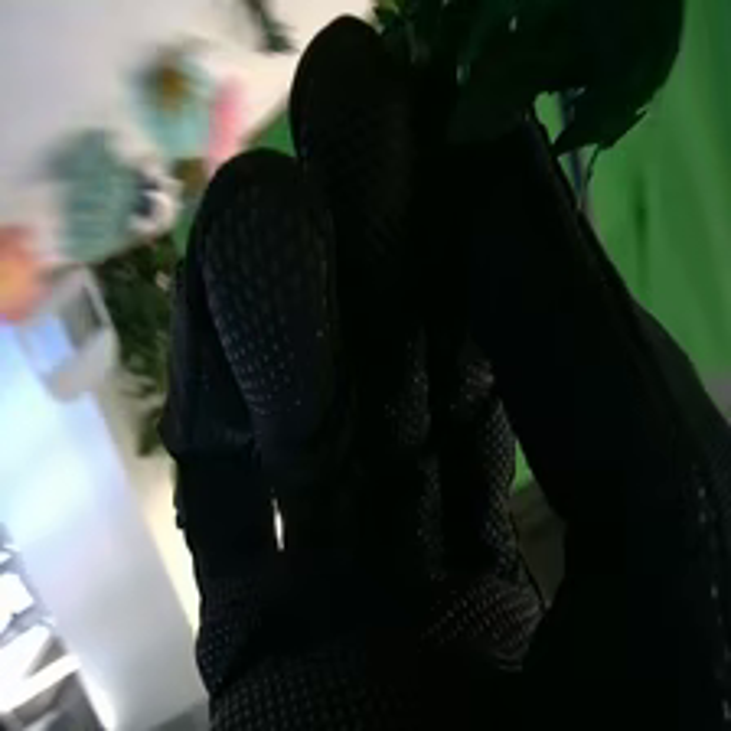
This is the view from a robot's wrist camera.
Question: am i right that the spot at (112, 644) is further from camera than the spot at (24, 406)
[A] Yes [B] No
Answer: A

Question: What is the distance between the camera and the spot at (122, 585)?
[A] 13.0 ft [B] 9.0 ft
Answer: B

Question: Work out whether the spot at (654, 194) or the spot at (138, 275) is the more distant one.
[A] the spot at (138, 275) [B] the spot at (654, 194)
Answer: A

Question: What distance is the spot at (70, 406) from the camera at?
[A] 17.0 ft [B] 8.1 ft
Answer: B

